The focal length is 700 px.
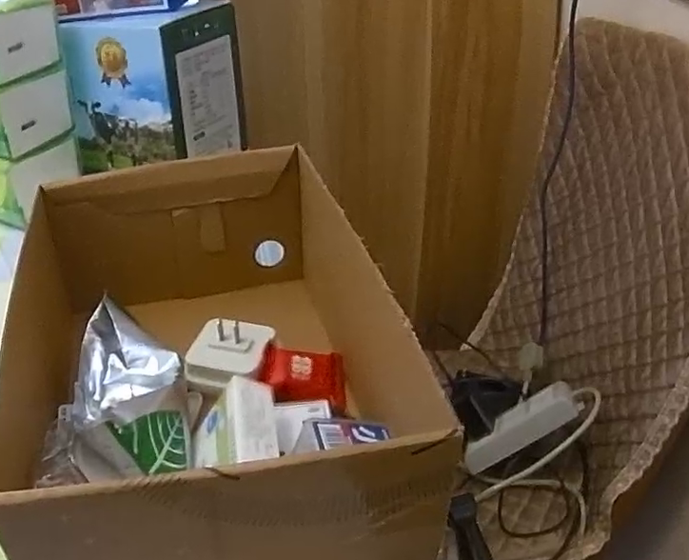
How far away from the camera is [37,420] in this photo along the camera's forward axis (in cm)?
38.7

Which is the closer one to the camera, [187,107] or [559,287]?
[187,107]

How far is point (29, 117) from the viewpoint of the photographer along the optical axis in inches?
26.53

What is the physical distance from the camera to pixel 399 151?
0.997 metres

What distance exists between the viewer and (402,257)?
109.1 cm

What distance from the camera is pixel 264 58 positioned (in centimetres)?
87.4

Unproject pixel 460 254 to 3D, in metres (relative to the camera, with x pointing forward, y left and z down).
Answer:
(1.119, -0.182, -0.042)

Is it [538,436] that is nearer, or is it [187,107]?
[187,107]

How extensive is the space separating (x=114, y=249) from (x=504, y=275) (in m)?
0.642

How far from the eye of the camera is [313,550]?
322 millimetres

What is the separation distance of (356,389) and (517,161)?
2.193 feet

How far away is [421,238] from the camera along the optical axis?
108.3 centimetres

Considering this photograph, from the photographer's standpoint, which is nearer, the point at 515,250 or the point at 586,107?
the point at 586,107

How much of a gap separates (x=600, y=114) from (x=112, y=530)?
29.33 inches

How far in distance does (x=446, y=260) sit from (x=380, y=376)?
2.316ft

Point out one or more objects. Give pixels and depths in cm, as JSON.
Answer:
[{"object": "cardboard box", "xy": [217, 538], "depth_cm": 30.0}, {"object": "quilted cover", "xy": [655, 281], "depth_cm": 72.6}, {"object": "white plug adapter", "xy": [226, 352], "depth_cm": 49.9}, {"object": "crumpled silver foil bag", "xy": [127, 357], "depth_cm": 44.6}, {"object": "small red packet", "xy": [303, 371], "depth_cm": 49.1}]

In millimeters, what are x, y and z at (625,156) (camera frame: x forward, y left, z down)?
(778, -328, -150)

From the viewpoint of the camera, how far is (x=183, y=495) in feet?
0.922
